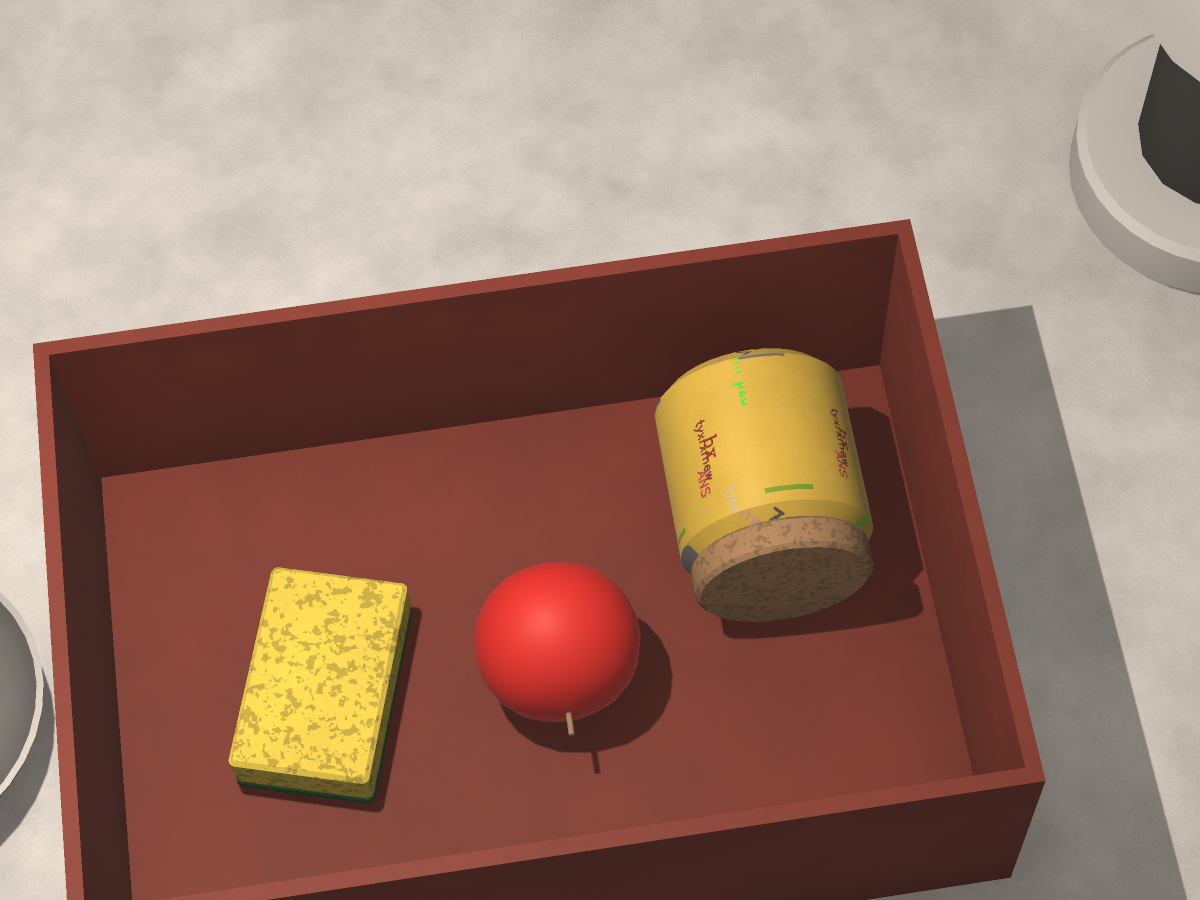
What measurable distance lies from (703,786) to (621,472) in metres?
0.157

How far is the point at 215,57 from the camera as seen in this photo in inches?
53.02

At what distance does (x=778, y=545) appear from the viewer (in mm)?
1123

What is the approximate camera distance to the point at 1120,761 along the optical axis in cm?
116.4

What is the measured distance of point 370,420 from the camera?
122.6 centimetres

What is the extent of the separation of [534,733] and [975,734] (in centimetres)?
19.2

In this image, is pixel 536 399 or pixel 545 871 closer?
pixel 545 871

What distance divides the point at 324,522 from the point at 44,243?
211mm

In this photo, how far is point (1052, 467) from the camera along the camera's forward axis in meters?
1.230

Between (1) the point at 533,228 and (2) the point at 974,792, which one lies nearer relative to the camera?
(2) the point at 974,792

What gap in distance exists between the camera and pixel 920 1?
135.2 centimetres

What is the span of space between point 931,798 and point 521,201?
0.408 m

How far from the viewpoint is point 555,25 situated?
1.351 meters

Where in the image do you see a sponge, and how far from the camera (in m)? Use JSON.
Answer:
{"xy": [321, 685], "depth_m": 1.156}

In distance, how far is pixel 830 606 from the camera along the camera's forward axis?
1.198 meters

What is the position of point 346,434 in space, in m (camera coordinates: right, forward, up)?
(-0.117, 1.235, 0.007)

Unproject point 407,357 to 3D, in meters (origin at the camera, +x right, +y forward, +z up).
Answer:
(-0.085, 1.180, 0.041)

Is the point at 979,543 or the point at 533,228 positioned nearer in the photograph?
the point at 979,543
